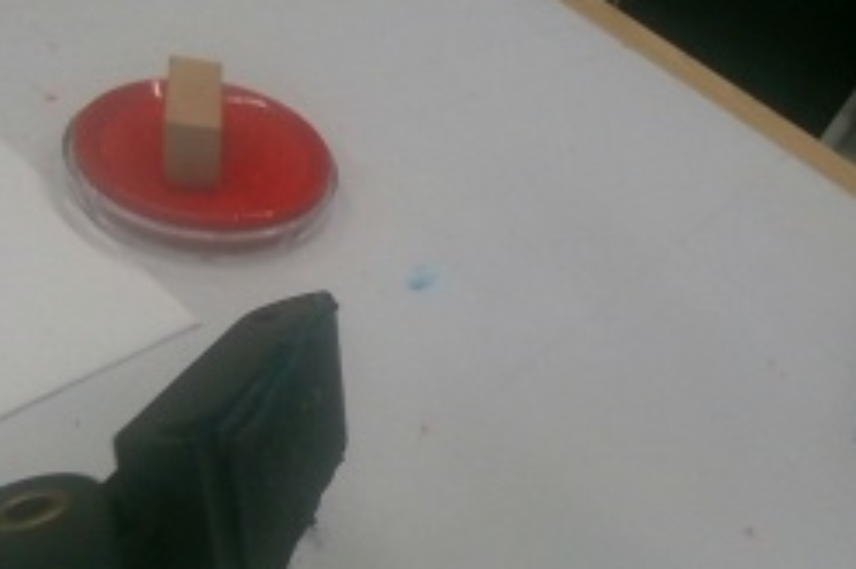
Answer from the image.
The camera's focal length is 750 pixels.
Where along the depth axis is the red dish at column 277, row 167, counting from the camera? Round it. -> Roughly 24 cm
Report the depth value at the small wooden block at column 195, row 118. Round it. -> Roughly 21 cm
